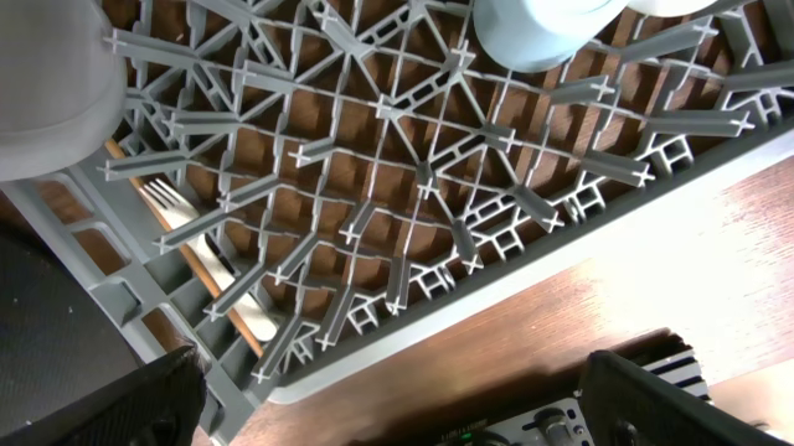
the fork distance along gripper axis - 223 mm
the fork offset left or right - 174 mm left
